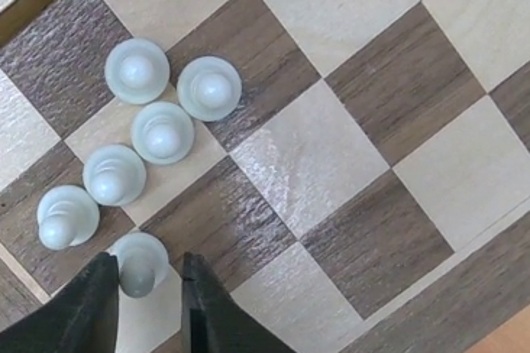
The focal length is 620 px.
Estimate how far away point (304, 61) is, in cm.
15.7
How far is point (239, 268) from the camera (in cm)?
16.7
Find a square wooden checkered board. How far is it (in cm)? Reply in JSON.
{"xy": [493, 12], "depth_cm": 15.5}
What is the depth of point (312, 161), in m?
0.161
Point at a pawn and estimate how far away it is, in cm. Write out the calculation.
Position in the image: (65, 214)
Edge pixels: (58, 186), (74, 245)
Apparent size = sqrt((74 - 58)^2 + (245 - 186)^2) = 61 px
Actual size ≈ 1.6 cm
Distance = focal length * actual size / apparent size = 620 * 1.6 / 61 = 16.3 cm
